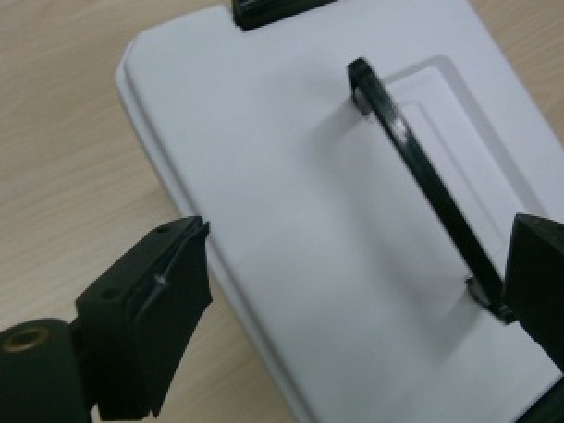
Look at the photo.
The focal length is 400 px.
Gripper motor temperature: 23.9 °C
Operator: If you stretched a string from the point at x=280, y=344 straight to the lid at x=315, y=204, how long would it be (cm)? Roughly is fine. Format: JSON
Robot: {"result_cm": 6}
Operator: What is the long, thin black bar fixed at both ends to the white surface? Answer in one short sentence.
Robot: It looks like a handle.
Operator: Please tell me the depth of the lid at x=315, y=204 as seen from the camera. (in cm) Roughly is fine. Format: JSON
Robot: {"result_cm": 16}
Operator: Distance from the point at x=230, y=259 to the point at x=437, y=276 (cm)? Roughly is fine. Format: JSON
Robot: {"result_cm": 8}
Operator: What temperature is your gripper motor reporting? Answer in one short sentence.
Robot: My gripper motor is reporting 23.9 °C.
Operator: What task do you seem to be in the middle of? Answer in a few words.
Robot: Reaching for a handle
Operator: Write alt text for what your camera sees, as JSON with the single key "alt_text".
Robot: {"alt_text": "Black gripper fingers above a white panel with a black handle, on a light wood-grain surface"}
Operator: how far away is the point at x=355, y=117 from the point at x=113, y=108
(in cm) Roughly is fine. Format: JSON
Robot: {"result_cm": 20}
